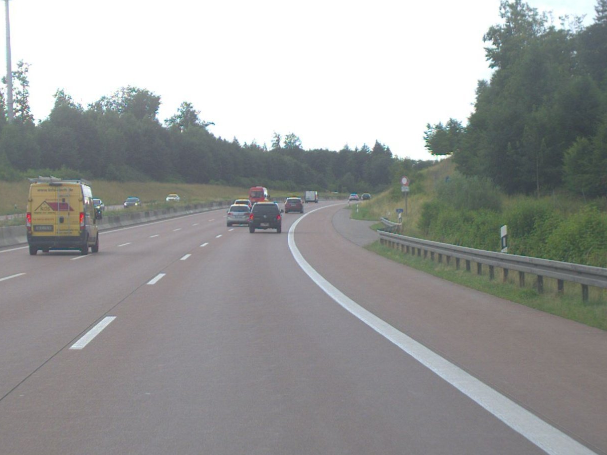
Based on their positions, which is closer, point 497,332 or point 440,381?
point 440,381

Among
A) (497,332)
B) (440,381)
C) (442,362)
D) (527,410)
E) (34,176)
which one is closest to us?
(527,410)

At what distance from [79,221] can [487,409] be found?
44.0 metres

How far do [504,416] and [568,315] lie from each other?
1306cm

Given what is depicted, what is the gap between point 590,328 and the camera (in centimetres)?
2331

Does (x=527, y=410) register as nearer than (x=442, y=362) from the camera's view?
Yes

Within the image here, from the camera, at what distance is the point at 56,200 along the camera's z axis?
56790mm

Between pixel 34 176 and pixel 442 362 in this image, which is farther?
pixel 34 176

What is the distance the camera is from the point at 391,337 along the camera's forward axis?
21.1 metres

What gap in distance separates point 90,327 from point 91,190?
114 feet

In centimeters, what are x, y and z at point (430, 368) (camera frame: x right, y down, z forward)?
(125, 139, 1705)

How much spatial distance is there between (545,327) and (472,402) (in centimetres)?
950

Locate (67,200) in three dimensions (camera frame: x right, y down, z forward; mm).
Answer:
(-7823, -890, 56776)

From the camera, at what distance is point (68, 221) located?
56.7 meters

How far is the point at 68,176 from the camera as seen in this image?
57.4 meters

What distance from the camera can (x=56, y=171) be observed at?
5676cm

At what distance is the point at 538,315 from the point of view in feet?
84.8

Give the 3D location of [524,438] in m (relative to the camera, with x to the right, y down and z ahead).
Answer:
(1.52, 1.44, 11.90)

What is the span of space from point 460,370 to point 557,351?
2.68 meters

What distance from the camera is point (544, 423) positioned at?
1272cm

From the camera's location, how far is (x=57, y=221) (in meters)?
56.7

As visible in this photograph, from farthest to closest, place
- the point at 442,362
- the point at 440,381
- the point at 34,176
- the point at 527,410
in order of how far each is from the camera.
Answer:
the point at 34,176 → the point at 442,362 → the point at 440,381 → the point at 527,410

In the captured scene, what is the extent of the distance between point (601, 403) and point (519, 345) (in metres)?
6.18
